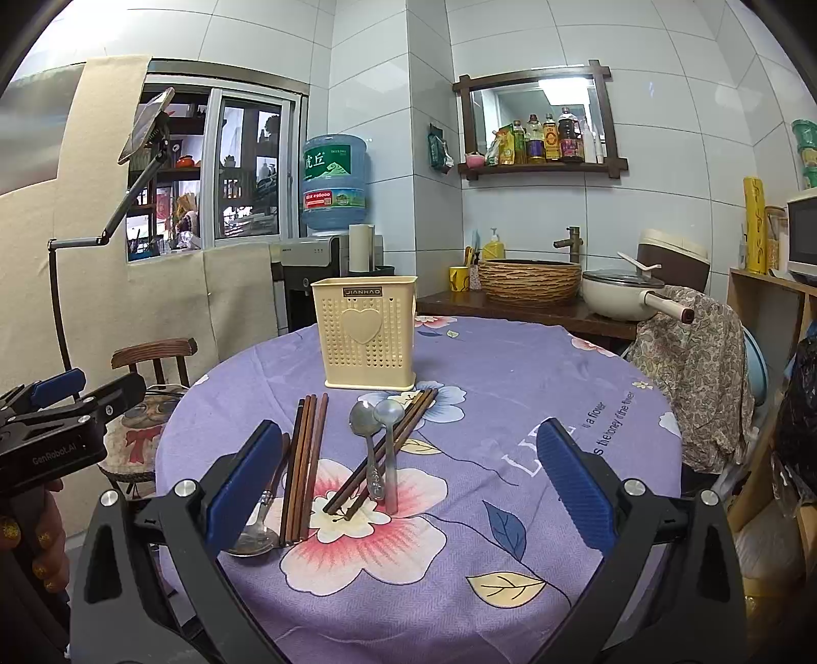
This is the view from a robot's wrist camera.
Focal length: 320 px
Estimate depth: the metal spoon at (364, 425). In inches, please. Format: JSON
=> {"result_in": 13.3}
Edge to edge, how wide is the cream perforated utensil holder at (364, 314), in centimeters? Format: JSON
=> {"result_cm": 13.3}
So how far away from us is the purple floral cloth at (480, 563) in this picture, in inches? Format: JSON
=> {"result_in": 6.4}
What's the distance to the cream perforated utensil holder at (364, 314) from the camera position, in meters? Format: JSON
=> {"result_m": 0.415}
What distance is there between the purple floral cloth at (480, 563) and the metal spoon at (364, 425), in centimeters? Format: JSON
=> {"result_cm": 20.6}
